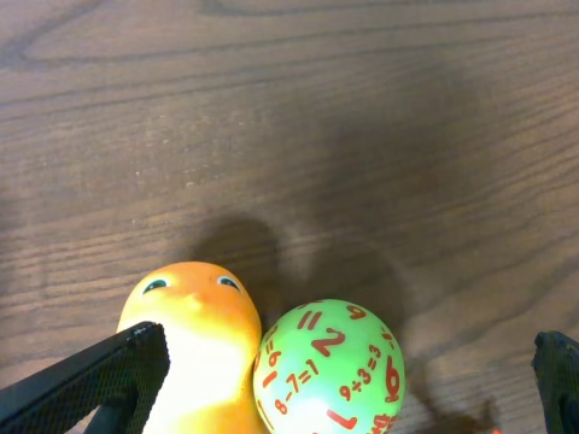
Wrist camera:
Operator: To narrow the gripper's gap from the yellow duck, is a move to the left or to the right needed?
Robot: left
Operator: in the frame, does the green numbered ball sit left or right of the yellow duck?
Robot: right
Operator: Would 10 cm of travel straight ahead put the fingertips further forward than the yellow duck?
Robot: yep
Operator: Quick one: down or up in the image to get the gripper clear of the green numbered ball?
Robot: up
